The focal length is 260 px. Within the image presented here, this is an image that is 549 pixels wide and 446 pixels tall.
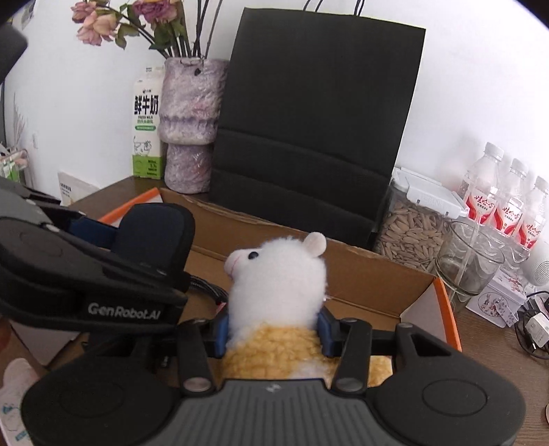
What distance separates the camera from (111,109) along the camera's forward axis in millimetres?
589

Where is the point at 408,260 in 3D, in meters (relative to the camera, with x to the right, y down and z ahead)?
(0.191, 0.050, 0.331)

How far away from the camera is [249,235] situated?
0.275 metres

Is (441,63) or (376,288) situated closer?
(376,288)

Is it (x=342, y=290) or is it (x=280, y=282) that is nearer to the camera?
(x=280, y=282)

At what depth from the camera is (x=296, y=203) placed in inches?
14.26

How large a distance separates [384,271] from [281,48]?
30.4cm

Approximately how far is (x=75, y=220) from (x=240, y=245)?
0.179 meters

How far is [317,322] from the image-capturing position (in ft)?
0.381

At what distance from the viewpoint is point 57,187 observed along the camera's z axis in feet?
3.011

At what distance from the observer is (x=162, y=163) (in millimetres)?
480

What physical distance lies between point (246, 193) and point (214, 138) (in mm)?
112

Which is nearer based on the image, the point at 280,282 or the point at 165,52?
the point at 280,282

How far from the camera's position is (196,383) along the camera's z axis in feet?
0.173

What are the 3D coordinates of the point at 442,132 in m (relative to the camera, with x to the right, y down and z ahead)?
(0.268, -0.153, 0.335)

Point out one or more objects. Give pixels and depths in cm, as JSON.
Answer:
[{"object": "plush alpaca", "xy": [277, 285], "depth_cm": 12.2}]

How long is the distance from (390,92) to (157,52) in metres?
0.521

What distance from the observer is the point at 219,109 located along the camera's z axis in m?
0.387
